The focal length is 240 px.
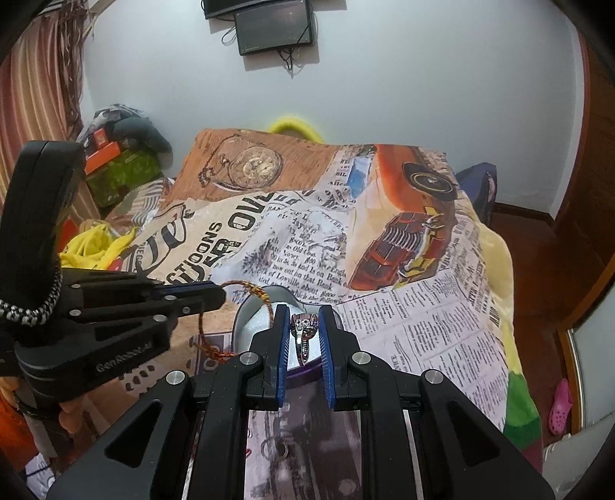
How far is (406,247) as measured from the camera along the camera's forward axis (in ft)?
0.957

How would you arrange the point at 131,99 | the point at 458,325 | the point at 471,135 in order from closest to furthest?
the point at 458,325 < the point at 471,135 < the point at 131,99

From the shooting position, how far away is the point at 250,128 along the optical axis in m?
1.245

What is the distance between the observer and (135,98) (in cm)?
110.9

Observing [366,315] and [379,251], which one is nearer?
[366,315]

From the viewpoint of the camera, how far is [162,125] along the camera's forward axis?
126.9cm

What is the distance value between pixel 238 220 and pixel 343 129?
1.104 meters

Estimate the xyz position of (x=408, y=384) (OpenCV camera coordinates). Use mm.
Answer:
(35, 42, 63)

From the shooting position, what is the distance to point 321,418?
0.503 feet

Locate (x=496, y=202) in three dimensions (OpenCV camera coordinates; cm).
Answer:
(137.5, -36.5, 121.0)

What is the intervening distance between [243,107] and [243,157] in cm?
89.8

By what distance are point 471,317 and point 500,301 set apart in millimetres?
168

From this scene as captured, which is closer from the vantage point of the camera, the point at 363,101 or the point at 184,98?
the point at 363,101

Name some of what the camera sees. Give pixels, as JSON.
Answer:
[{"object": "dark screen", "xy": [275, 28]}, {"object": "small gold ring", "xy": [304, 325]}, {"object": "bracelet", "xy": [203, 339]}]

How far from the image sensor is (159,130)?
50.90 inches

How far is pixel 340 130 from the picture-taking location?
1.172 metres

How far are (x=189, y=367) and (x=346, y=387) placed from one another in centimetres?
19.1

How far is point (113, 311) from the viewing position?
0.302 feet
